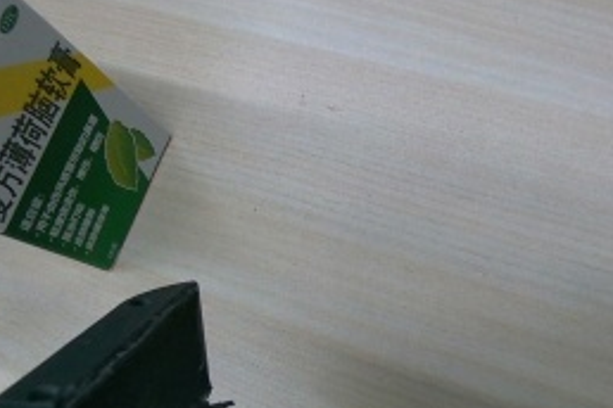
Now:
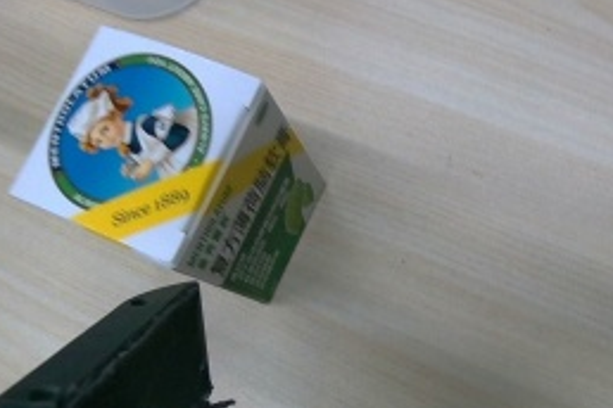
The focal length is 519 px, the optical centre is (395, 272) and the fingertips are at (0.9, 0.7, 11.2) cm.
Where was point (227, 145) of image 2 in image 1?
out of view
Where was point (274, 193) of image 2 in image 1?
[73, 130]
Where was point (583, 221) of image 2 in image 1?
[450, 146]
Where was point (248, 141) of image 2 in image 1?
out of view
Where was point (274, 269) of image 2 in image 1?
[106, 228]
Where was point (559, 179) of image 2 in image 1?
[421, 104]
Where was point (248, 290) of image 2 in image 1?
[63, 247]
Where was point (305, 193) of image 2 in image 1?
[135, 141]
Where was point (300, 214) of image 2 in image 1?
[135, 167]
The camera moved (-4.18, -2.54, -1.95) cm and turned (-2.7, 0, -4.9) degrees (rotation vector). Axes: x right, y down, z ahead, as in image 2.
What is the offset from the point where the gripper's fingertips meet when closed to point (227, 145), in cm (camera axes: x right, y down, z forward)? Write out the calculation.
Match in image 1: out of view, so can't triangulate
Depth by eye ≈ 11.4 cm
Right of the camera = (x - centre x) · depth / focal length = (227 - 395) · 11.4 / 519 = -3.7 cm
Down from the camera = (y - centre y) · depth / focal length = (145 - 272) · 11.4 / 519 = -2.8 cm
From the fingertips = (right, down, depth) - fingertips = (-3.7, -2.8, 11.4) - (0.9, 0.7, 11.2) = (-4.6, -3.5, 0.2) cm
Between the fingers? no
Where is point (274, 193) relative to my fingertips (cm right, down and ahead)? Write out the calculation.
Match in image 1: (73, 130)
Lens distortion: small
With the camera's turn undone = (73, 130) rotated by (2.7, 0, 4.9) degrees = (83, 76)
Shift in x = 83 - 274 = -191 px
Pixels from centre = 83 - 395 = -312 px
Depth = (focal length · move right - pixels from centre · move ahead) / shift = (519 · (-4.18) - (-312) · (-1.95)) / (-191) = (-2169.42 - 608.4) / (-191) = -2777.82 / (-191) = 14.5 cm
Right of the camera = (x - centre x) · depth / focal length = (274 - 395) · 14.5 / 519 = -3.4 cm
Down from the camera = (y - centre y) · depth / focal length = (193 - 272) · 14.5 / 519 = -2.2 cm
From the fingertips = (right, down, depth) - fingertips = (-3.4, -2.2, 14.5) - (0.9, 0.7, 11.2) = (-4.3, -2.9, 3.3) cm
Between the fingers? no
